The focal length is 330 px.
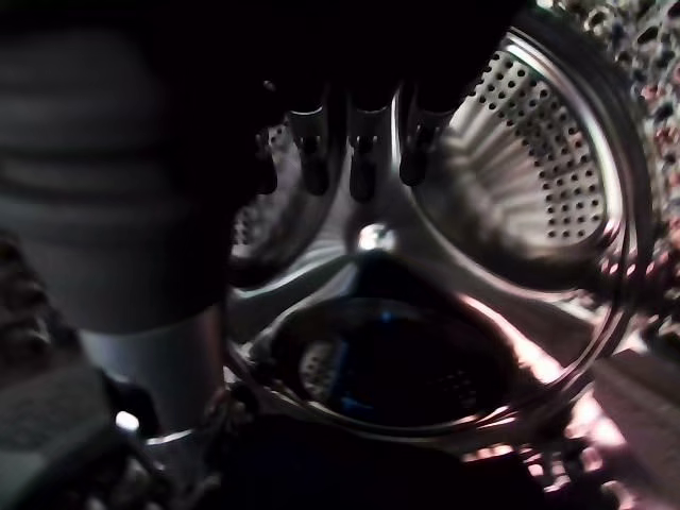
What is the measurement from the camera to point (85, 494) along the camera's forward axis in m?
0.098

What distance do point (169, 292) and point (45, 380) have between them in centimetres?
5.7

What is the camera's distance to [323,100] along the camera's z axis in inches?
3.99

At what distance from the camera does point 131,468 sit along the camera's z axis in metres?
0.103

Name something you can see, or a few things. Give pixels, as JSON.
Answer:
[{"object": "perforated steel drum", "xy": [553, 160]}]

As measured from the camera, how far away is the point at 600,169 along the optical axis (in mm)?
346

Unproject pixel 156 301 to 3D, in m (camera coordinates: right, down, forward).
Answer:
(-0.036, 0.006, 0.072)

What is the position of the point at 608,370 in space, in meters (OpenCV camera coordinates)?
(0.134, 0.047, 0.159)

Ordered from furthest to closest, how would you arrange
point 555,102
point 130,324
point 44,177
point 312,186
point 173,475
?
point 555,102
point 312,186
point 173,475
point 130,324
point 44,177

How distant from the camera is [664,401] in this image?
0.442ft

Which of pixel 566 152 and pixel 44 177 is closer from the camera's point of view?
pixel 44 177

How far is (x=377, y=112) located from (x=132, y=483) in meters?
0.143

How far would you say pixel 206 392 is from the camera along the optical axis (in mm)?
98

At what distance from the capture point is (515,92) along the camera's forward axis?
35.9cm

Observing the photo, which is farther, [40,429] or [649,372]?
[649,372]

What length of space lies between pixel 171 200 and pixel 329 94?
75mm

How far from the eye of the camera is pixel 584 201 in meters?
0.362
